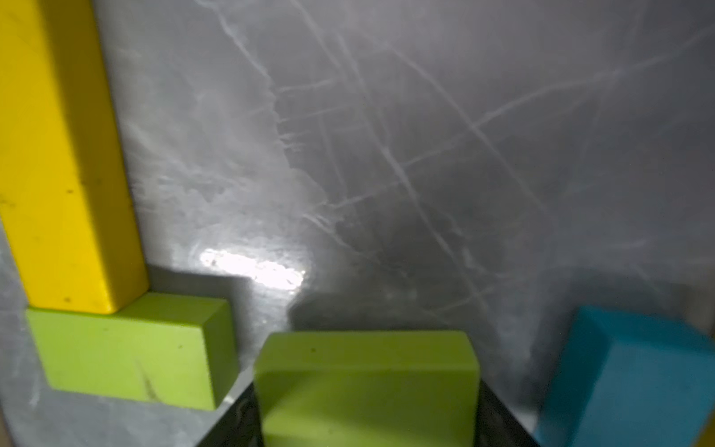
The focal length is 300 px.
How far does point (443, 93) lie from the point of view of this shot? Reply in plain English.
The photo places point (443, 93) at a depth of 3.0 inches.

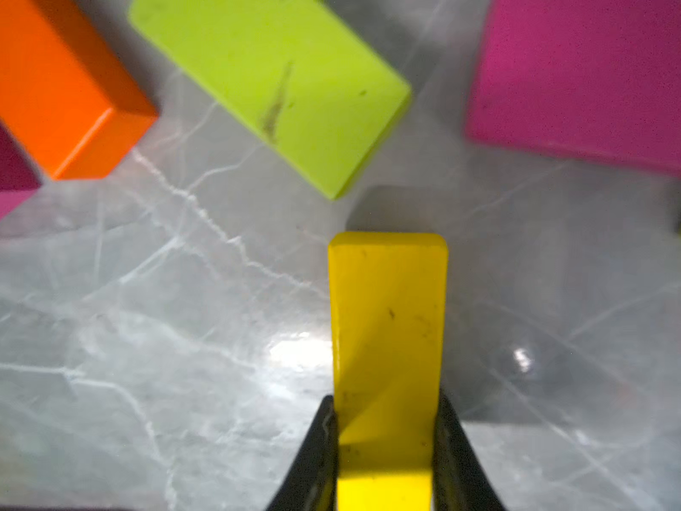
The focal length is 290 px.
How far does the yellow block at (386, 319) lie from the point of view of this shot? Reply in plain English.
The photo places the yellow block at (386, 319) at a depth of 2.9 inches.

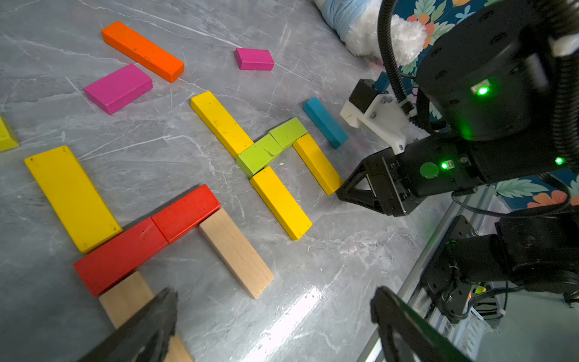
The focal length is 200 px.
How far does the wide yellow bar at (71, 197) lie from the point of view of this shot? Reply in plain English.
The photo places the wide yellow bar at (71, 197) at a depth of 6.8 inches.

